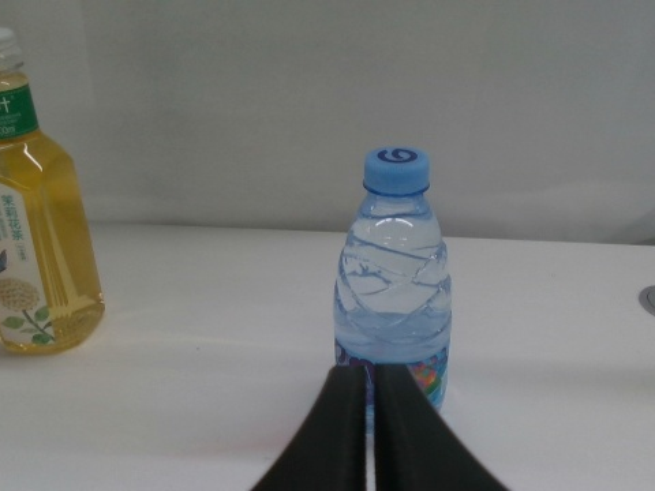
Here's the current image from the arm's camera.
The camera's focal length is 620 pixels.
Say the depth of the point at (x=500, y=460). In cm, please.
roughly 33.7 cm
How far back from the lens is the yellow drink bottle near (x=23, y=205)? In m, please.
roughly 0.371 m
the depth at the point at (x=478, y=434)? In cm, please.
roughly 35.4 cm
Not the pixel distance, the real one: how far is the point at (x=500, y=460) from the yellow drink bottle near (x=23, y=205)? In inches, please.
roughly 12.2 in
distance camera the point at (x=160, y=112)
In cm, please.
roughly 55.7 cm
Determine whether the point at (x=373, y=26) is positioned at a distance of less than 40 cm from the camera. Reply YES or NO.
NO
